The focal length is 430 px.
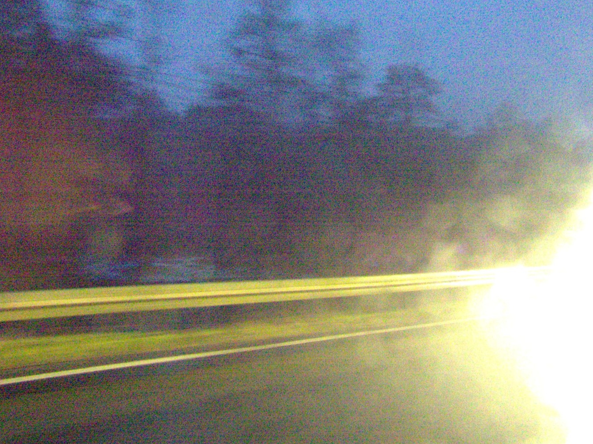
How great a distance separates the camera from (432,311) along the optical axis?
292 inches

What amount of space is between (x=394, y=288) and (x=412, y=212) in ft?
109

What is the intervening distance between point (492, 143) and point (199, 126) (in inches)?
1200

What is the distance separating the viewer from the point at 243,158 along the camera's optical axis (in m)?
21.7

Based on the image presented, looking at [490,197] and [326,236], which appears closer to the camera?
[326,236]

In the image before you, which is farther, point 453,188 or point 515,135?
point 515,135

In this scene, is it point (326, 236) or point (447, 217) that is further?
point (447, 217)

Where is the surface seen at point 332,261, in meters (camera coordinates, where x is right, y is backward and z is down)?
(2.39, -28.68, 2.55)

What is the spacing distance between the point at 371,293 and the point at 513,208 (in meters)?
39.3

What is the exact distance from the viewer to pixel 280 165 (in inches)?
946

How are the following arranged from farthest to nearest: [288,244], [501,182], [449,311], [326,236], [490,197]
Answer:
[501,182] → [490,197] → [326,236] → [288,244] → [449,311]

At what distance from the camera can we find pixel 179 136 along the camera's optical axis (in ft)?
20.1

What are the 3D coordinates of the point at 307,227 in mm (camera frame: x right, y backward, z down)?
(811, -32154, 403)

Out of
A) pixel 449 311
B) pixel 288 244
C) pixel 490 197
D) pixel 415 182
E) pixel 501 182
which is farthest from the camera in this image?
pixel 501 182

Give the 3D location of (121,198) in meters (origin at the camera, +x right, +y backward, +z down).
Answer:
(-14.20, -35.18, -1.84)

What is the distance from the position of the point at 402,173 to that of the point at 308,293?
4009 cm

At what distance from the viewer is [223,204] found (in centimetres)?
2681

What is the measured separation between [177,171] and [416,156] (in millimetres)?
36261

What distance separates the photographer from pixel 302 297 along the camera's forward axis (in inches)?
264

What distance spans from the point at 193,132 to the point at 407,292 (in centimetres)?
2102

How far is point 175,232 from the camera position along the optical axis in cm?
602

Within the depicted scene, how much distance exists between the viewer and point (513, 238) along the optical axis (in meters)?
51.0

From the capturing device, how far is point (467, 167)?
45280 mm
